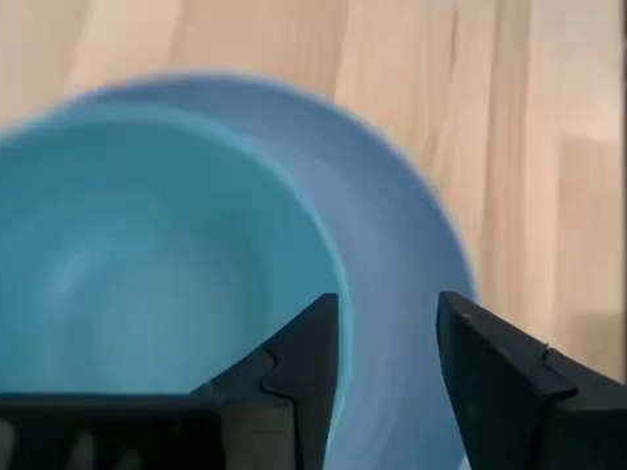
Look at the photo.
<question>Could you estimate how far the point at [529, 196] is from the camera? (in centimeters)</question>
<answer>about 26.3 cm</answer>
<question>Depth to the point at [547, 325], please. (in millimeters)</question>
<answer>about 244 mm</answer>
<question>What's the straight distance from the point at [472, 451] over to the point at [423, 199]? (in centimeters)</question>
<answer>about 17.4 cm</answer>
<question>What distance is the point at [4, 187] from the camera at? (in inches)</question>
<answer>about 6.3 in</answer>
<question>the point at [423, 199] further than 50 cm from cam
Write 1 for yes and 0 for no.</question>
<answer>0</answer>
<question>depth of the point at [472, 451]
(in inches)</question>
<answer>about 3.2 in</answer>
